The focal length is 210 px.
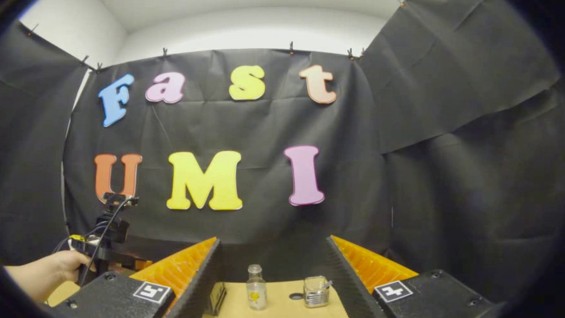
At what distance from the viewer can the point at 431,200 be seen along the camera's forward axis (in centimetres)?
64.9

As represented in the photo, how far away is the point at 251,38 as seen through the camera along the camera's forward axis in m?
1.620

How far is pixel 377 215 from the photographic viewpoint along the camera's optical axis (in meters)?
0.920

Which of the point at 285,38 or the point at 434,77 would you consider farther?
the point at 285,38

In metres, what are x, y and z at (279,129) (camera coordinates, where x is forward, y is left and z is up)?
(1.034, 0.012, 0.170)

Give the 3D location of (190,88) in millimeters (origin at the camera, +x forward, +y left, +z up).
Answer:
(1043, 525, 466)

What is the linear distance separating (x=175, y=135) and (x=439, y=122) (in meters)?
1.224

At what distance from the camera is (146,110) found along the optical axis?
95.1cm

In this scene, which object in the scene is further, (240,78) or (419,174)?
(240,78)

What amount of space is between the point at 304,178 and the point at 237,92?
0.640m

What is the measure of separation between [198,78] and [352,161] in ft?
3.350

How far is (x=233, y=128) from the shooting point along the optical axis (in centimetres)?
102.0

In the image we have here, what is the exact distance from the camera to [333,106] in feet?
3.628

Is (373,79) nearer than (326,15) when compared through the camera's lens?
Yes

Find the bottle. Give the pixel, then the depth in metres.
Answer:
(256,287), 0.506 metres

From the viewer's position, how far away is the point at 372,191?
957mm

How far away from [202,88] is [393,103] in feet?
3.463

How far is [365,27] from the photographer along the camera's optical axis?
1.919 meters
